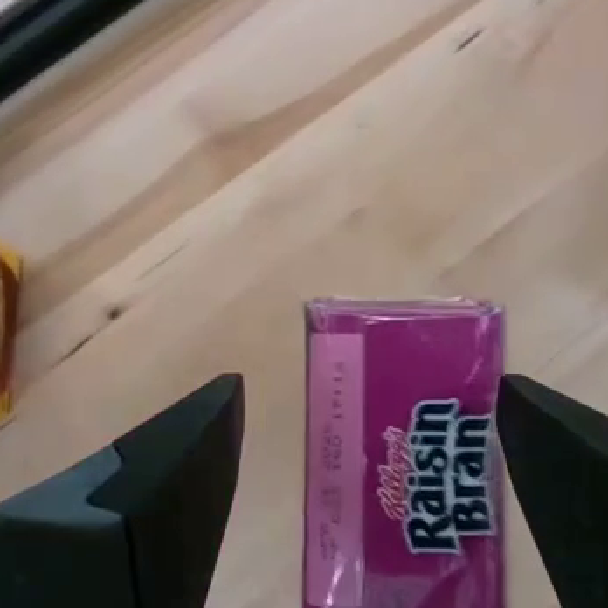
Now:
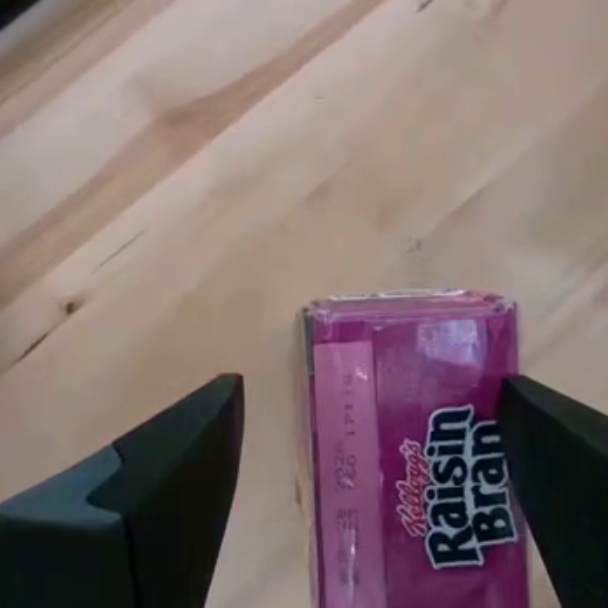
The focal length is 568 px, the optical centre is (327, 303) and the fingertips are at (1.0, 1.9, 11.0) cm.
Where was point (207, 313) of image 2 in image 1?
[242, 324]
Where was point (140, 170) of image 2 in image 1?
[187, 187]
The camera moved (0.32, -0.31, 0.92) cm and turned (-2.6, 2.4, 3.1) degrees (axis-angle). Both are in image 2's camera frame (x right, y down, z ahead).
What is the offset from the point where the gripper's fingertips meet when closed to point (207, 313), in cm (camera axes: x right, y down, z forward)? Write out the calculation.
In image 1: (242, 324)
Lens distortion: small, but there's too little parallax to triangulate reliably
Estimated depth: about 23.2 cm
Right of the camera = (x - centre x) * depth / focal length = (207 - 327) * 23.2 / 568 = -4.9 cm
Down from the camera = (y - centre y) * depth / focal length = (313 - 303) * 23.2 / 568 = 0.4 cm
Offset = (right, down, depth) - fingertips = (-4.9, 0.4, 23.2) - (1.0, 1.9, 11.0) = (-5.9, -1.5, 12.2) cm
If I closed now, would that point be between the fingertips? no
